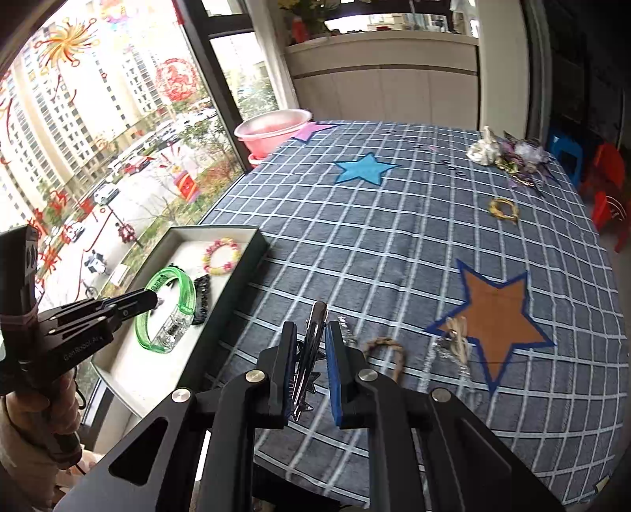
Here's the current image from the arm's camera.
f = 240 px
Tell which is farther away: the spot at <209, 382> or the spot at <462, 366>.
the spot at <209, 382>
Is it the spot at <444, 182> or the spot at <349, 86> that's closer to the camera?
the spot at <444, 182>
Tell which is farther away: the spot at <490, 395> or the spot at <188, 250>.
the spot at <188, 250>
what is distance of the spot at <325, 178> to the camera
42.7 cm
What's the straight distance from the spot at <188, 250> over to the spot at <325, 178>?
28.1 cm
